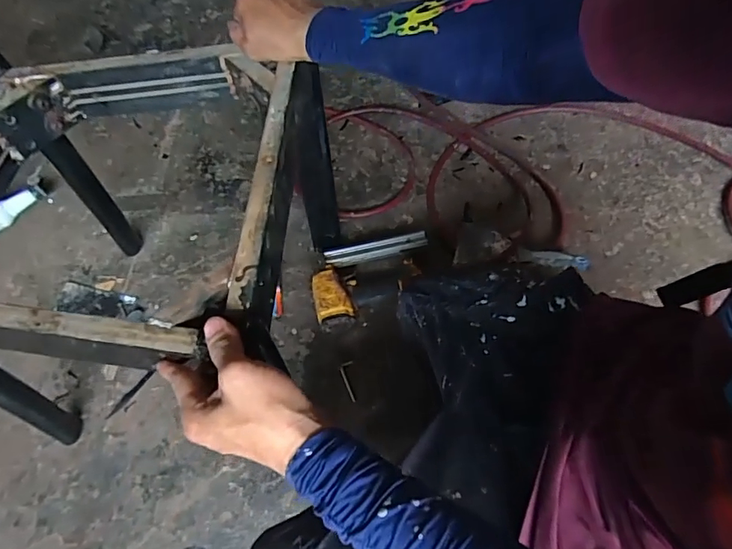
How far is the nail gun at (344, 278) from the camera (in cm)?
85.8
